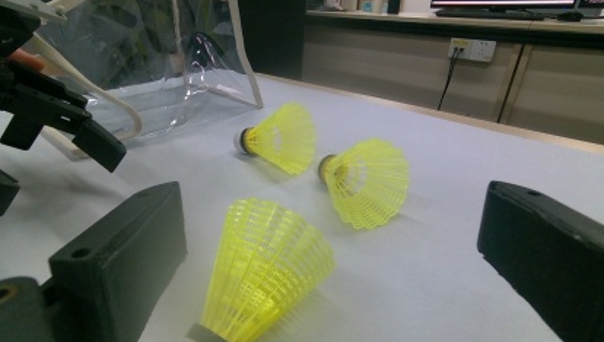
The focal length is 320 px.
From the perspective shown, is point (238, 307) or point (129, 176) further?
point (129, 176)

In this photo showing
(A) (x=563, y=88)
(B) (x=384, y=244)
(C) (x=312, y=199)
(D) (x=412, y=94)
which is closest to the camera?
(B) (x=384, y=244)

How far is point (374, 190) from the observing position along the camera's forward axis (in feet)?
0.831

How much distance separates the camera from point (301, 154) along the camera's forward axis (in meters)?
0.313

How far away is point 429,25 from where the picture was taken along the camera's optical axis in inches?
53.33

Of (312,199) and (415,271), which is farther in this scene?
(312,199)

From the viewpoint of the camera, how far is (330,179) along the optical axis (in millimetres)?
238

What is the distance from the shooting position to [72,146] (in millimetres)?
319

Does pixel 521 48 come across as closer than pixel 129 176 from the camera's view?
No

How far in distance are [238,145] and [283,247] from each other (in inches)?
7.78

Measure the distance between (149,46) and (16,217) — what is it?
21.3cm

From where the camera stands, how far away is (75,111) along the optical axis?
243 mm

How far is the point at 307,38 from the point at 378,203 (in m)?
1.704

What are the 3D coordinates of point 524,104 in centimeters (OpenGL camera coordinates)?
(88.9, 26.5, -125.4)

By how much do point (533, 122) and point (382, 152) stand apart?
135.5 cm

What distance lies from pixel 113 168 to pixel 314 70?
5.504 ft

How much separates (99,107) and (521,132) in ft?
1.994

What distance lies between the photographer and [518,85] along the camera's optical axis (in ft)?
4.086

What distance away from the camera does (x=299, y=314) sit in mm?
166

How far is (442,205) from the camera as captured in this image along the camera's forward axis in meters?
0.254

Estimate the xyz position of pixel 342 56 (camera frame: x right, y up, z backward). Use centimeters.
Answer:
(21.2, 60.4, -167.1)

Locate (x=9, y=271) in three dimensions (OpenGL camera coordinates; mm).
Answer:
(-176, -60, -191)

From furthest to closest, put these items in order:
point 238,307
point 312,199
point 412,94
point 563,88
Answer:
1. point 412,94
2. point 563,88
3. point 312,199
4. point 238,307
